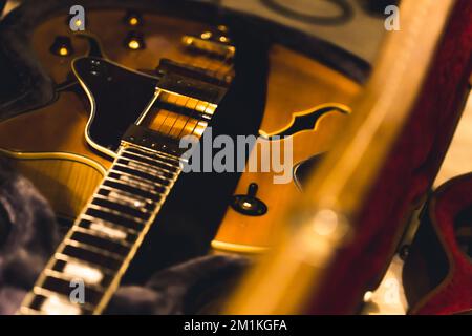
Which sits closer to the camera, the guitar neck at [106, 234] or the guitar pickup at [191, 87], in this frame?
the guitar neck
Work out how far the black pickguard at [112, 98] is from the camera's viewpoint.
about 96.6 cm
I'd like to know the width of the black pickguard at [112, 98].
about 7.2 cm
